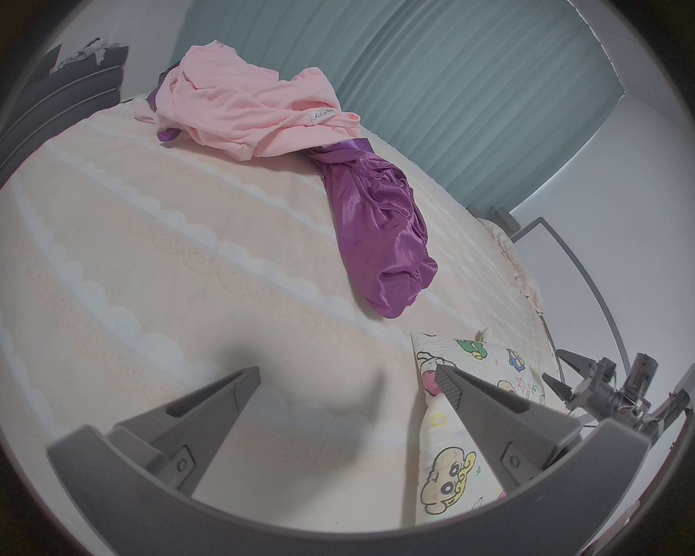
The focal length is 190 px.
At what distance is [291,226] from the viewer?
16.2cm

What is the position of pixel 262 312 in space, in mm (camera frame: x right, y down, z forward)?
(-52, 21, 109)

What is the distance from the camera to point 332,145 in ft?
0.698

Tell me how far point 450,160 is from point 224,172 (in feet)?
5.238

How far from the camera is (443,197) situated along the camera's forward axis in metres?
0.800

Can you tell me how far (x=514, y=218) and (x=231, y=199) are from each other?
210.0 cm

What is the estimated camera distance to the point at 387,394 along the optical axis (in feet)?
0.397

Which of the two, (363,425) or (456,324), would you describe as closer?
(363,425)

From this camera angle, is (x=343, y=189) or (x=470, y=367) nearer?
(x=470, y=367)

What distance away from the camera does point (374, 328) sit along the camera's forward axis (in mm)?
149

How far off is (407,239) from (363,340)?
0.092 meters

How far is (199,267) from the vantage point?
0.100 meters

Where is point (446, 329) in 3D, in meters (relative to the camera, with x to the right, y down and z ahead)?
(0.121, 0.062, 0.206)

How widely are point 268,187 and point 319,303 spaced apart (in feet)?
0.442

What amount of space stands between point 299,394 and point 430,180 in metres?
1.126

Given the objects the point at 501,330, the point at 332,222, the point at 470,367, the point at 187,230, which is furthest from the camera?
the point at 501,330

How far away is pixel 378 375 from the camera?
0.126m

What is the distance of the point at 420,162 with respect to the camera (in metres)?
1.234

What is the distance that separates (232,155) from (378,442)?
290mm

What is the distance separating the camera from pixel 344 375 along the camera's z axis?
0.373ft

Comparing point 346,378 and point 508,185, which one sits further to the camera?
point 508,185

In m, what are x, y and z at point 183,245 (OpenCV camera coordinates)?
(-0.108, -0.022, 0.100)

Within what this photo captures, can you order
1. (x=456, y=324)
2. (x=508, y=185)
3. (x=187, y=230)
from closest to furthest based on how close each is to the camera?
(x=187, y=230) → (x=456, y=324) → (x=508, y=185)
